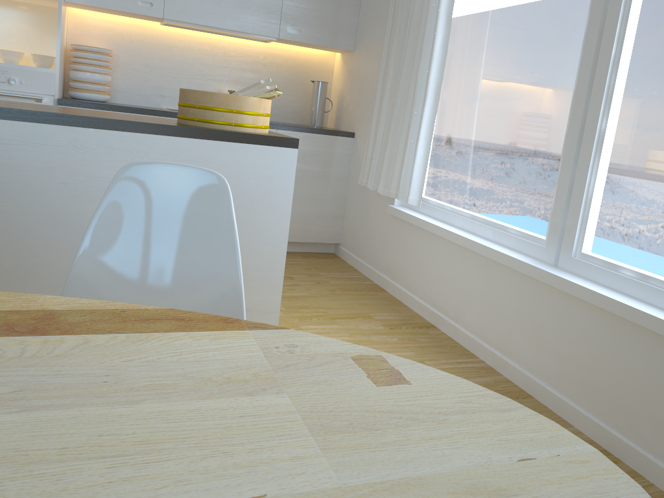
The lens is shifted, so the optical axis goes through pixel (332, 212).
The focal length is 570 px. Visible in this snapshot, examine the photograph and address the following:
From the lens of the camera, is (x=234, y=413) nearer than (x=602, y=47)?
Yes

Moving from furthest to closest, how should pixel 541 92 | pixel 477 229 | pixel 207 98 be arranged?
1. pixel 477 229
2. pixel 541 92
3. pixel 207 98

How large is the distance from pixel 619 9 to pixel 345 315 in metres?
1.92

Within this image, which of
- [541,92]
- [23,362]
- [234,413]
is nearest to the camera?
[234,413]

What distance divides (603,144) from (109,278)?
188 cm

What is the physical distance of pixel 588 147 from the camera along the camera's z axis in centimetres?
229

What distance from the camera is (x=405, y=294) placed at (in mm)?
3438

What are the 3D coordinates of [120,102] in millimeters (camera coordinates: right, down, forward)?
(-1540, -808, 4188)

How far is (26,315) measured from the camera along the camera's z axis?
81 cm

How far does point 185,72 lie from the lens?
431cm

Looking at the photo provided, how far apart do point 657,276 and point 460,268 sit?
1053mm

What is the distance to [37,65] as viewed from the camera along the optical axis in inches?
145

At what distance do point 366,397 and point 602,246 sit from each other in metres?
1.86

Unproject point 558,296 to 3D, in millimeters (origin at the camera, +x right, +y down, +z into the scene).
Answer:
(917, 337, 2321)

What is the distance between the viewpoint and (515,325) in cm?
255

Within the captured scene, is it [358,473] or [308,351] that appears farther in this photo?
[308,351]

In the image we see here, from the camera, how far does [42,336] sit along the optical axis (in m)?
0.75

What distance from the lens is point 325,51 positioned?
4.67m

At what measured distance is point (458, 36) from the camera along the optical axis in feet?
10.6

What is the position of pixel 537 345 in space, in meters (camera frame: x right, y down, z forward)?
(0.87, 0.56, 2.41)

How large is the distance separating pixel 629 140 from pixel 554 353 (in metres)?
0.89

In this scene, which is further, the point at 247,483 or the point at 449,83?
the point at 449,83

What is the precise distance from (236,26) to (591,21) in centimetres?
246
